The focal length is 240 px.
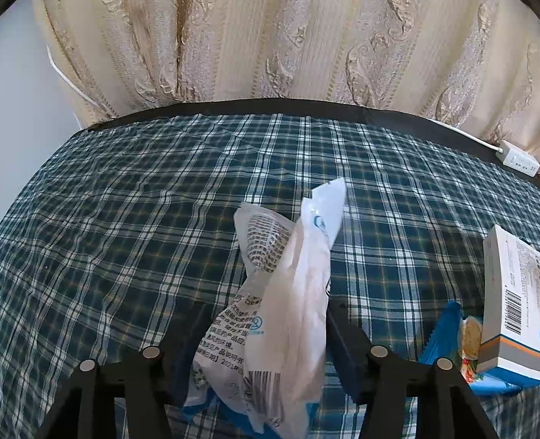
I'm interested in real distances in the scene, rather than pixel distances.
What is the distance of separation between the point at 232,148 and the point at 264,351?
0.694 feet

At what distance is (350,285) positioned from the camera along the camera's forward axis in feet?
0.437

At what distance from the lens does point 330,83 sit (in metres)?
0.317

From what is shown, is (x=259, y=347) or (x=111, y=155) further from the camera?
(x=111, y=155)

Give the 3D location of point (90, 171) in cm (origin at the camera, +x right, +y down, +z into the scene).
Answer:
(-22.8, -6.8, 23.3)

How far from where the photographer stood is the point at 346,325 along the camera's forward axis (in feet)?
0.265

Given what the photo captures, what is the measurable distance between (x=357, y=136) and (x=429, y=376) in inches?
10.64

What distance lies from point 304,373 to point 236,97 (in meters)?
0.381

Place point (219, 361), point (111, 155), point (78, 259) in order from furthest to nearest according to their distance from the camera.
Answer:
1. point (111, 155)
2. point (78, 259)
3. point (219, 361)

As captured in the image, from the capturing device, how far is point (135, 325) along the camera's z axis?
0.114 metres

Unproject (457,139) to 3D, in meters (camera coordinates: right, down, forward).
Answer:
(0.326, -0.152, 0.299)

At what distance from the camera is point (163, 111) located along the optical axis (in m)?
0.335

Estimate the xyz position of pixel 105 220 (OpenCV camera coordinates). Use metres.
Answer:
(-0.148, -0.003, 0.175)

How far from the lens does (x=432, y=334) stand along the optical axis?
10.1cm

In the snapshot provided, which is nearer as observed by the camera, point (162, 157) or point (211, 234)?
point (211, 234)

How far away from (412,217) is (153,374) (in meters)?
0.204

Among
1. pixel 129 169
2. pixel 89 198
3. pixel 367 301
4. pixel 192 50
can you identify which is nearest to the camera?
pixel 367 301

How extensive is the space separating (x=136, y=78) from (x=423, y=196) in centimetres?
43.1

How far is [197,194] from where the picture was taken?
192mm

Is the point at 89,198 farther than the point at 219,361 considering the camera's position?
Yes

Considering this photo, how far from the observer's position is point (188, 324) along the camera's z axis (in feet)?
0.268

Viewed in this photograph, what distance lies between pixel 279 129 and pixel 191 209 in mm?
154

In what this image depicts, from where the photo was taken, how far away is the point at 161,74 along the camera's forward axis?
0.294 m
